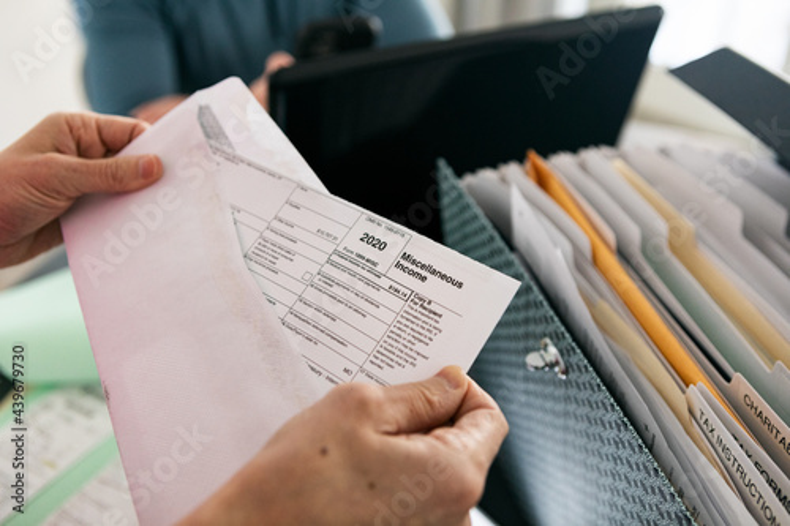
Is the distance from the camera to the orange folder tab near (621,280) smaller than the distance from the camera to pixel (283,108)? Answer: Yes
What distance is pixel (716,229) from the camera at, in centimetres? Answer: ~46.0 centimetres
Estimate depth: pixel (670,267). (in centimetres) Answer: ~42.3 centimetres
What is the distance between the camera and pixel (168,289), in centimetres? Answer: ~41.1 centimetres
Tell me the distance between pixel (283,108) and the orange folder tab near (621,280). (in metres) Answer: ~0.274 metres
